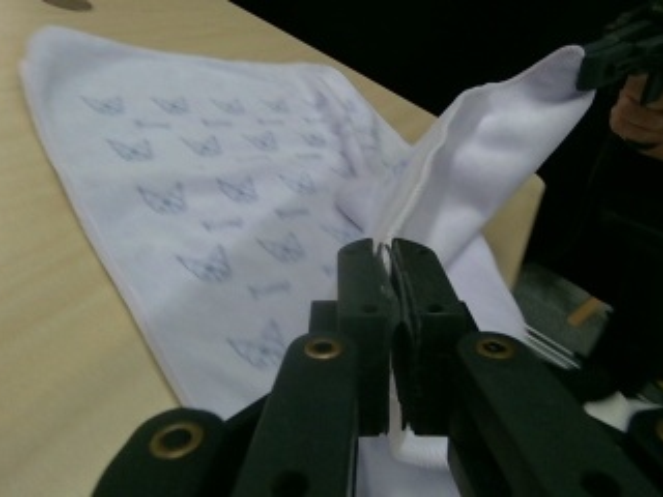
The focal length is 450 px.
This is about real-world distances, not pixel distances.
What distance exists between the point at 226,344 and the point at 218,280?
0.04 meters

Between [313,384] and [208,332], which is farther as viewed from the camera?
[208,332]

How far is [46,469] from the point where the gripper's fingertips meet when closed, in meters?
0.14

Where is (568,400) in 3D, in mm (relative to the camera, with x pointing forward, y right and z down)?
(58, 31, 20)

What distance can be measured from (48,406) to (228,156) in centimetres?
21.7

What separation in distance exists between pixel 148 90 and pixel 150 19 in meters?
0.18

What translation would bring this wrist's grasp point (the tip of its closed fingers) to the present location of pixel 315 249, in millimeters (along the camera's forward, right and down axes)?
(190, -22, -7)

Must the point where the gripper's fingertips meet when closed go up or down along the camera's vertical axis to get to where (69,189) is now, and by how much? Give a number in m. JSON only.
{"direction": "up", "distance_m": 0.042}

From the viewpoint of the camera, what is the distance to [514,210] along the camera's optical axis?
453mm

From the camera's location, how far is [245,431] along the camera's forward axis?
0.206 ft

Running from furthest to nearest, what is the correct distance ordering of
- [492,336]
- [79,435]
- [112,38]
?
[112,38], [79,435], [492,336]

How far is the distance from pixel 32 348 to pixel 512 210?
1.353 feet

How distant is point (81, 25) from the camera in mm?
434

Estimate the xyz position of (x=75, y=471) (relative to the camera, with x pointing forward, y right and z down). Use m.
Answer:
(0.166, -0.094, 0.082)

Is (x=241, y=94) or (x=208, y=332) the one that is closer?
(x=208, y=332)

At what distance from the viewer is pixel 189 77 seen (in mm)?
430

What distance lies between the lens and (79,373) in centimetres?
19.3

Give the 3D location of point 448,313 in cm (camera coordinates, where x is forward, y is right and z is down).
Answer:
(7.7, 2.0, 1.1)

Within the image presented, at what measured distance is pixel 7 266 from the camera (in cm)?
21.9

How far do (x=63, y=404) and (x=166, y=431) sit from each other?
157mm

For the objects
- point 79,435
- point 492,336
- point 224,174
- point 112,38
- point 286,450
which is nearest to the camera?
point 286,450

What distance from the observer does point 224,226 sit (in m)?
0.29

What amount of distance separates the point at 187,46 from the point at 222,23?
11.6 cm

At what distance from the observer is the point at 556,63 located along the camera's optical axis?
0.29 m

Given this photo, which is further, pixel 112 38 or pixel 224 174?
pixel 112 38

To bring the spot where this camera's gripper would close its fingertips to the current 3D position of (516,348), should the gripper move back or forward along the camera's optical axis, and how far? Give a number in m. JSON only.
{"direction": "back", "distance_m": 0.044}

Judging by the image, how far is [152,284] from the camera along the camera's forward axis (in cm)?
23.9
